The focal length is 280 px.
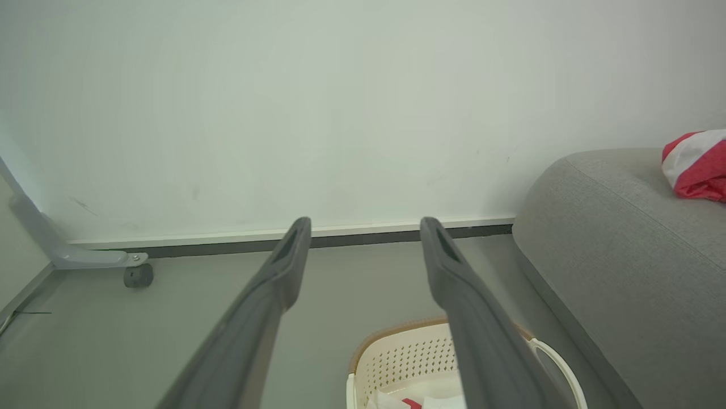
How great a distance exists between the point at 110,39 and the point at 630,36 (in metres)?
1.013

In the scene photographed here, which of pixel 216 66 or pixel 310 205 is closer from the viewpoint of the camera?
pixel 216 66

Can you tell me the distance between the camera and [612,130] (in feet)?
2.225

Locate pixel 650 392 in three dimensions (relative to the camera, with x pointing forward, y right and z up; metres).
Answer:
(0.364, 0.410, -0.251)

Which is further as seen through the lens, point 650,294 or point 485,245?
point 485,245

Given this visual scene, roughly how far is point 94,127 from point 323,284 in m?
0.575

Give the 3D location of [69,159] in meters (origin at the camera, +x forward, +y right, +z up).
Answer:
(0.542, -0.617, 0.121)

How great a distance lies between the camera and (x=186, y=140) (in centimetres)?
56.1

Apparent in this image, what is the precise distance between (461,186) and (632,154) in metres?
0.339

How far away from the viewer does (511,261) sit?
2.422 ft

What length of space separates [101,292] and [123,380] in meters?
0.253

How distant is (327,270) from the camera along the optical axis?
70.9 centimetres

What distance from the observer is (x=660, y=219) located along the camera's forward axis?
38.6 cm

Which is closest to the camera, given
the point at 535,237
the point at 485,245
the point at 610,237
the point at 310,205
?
the point at 610,237

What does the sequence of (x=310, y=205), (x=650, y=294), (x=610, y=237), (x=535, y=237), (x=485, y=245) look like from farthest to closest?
(x=485, y=245), (x=310, y=205), (x=535, y=237), (x=610, y=237), (x=650, y=294)

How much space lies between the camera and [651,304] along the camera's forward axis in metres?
0.369

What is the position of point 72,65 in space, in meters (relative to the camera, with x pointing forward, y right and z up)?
(0.453, -0.520, 0.272)

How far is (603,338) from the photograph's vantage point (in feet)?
1.442

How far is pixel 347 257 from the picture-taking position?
29.49 inches

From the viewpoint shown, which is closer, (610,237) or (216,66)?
(610,237)

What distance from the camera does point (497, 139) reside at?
2.144 ft

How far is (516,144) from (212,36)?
0.682 m

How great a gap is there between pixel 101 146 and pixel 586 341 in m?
1.009
